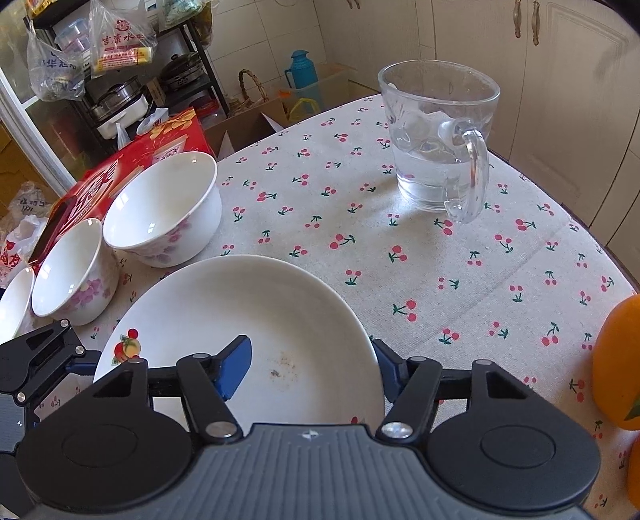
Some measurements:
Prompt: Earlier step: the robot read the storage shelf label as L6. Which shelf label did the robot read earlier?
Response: Shelf label L6

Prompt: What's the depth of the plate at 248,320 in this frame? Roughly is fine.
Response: Roughly 170 mm from the viewpoint.

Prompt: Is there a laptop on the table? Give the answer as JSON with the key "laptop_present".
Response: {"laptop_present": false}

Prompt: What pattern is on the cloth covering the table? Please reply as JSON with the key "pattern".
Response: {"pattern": "small red cherries on white"}

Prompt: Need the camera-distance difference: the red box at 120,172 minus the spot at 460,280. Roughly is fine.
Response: The red box at 120,172 is farther by 277 mm.

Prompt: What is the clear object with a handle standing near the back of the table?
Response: It is a clear glass mug or pitcher with some clear liquid in it.

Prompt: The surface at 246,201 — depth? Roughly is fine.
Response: Close to 260 mm.

